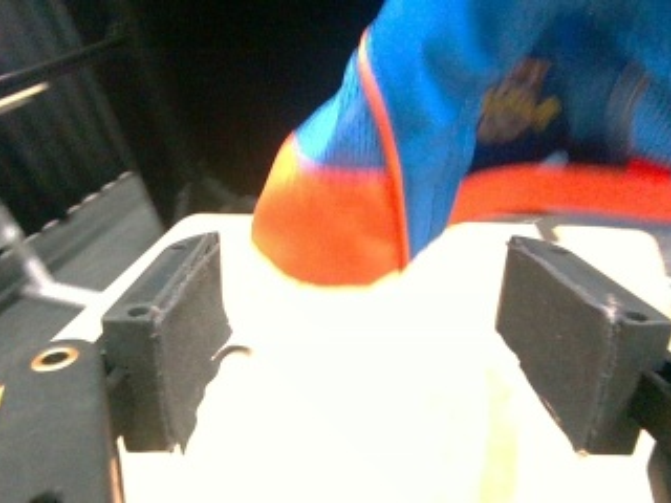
Query: Which one's nearer, the surface at [55, 363] or the surface at [101, 26]? Answer in a sentence.
Result: It looks like the surface at [55, 363] is nearer.
Query: Which one's nearer, the surface at [30, 84] or the surface at [179, 206]? Answer in a sentence.
Result: It looks like the surface at [30, 84] is nearer.
Query: Which one's nearer, the surface at [13, 82] or the surface at [472, 384]? Answer in a sentence.
Result: It looks like the surface at [472, 384] is nearer.
Query: Give me the depth of the surface at [288, 86]. No need to be exact. Tell me briefly.
Result: Around 131 centimeters.
